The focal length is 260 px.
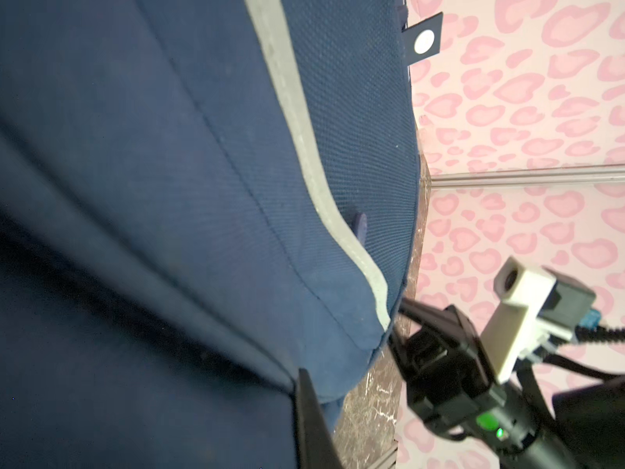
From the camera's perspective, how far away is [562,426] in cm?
23.1

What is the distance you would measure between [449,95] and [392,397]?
0.67m

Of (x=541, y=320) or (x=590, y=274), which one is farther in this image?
(x=590, y=274)

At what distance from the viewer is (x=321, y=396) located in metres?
0.13

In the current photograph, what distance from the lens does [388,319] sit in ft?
0.56

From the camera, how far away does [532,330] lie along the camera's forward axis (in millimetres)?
218

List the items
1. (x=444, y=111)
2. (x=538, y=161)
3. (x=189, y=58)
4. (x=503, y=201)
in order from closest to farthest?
(x=189, y=58), (x=444, y=111), (x=538, y=161), (x=503, y=201)

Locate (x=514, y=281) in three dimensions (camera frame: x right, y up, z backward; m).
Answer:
(0.155, -0.034, -0.223)

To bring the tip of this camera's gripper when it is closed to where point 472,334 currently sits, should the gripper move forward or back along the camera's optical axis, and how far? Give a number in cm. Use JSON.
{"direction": "forward", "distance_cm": 15.7}

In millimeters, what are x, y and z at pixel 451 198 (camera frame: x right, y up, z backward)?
(438, 108, -895)

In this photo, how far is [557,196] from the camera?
0.77 metres

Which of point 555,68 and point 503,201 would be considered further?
point 503,201

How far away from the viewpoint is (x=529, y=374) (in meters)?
0.26

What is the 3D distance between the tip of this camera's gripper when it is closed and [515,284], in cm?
20.8

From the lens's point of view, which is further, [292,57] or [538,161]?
[538,161]

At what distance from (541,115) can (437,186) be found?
30.4cm

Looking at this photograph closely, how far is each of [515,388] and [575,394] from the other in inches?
1.51

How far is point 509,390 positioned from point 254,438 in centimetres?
25.8

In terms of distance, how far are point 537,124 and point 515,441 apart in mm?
660

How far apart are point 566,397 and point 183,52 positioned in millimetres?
336

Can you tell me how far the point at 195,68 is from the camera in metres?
0.04

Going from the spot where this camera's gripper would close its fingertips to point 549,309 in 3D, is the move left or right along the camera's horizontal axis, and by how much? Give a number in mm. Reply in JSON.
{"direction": "right", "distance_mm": 182}

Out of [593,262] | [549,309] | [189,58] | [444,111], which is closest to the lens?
[189,58]

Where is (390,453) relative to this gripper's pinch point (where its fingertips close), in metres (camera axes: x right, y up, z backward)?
(0.200, -0.460, -0.584)

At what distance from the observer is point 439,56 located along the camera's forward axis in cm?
54.1

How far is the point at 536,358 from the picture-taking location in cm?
23.4

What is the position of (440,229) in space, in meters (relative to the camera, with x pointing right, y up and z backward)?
(0.396, 0.014, -0.880)
